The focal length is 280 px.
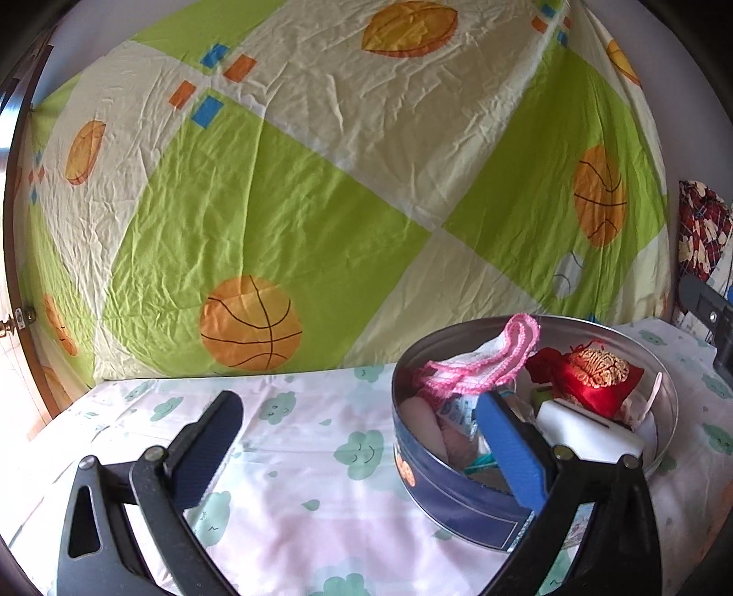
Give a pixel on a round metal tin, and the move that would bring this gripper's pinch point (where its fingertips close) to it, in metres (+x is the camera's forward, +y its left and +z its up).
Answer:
(458, 499), offset (-0.007, -0.056, -0.069)

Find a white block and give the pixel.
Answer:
(591, 431)

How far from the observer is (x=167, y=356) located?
36.9 centimetres

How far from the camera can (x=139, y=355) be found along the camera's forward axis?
37.0 cm

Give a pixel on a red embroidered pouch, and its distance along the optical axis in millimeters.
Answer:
(591,375), 164 millimeters

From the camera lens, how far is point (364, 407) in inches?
11.87

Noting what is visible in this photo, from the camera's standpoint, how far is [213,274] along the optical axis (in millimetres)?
317

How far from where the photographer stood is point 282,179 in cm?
28.2

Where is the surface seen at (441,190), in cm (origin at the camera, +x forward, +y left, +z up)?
(29.2, -9.6, 14.1)

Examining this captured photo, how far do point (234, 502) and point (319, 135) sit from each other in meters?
0.374

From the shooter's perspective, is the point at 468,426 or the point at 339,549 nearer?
the point at 339,549

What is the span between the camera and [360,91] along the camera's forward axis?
0.816 feet

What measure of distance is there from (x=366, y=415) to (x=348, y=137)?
0.305 metres

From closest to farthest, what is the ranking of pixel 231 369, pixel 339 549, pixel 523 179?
1. pixel 339 549
2. pixel 523 179
3. pixel 231 369

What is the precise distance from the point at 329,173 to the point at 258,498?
32.6 cm

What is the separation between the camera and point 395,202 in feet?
0.970

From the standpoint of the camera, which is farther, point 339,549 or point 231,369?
point 231,369

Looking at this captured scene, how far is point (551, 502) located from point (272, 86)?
0.406m

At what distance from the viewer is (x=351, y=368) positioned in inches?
15.00

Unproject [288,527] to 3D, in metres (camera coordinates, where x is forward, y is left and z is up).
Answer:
(0.158, 0.052, -0.158)
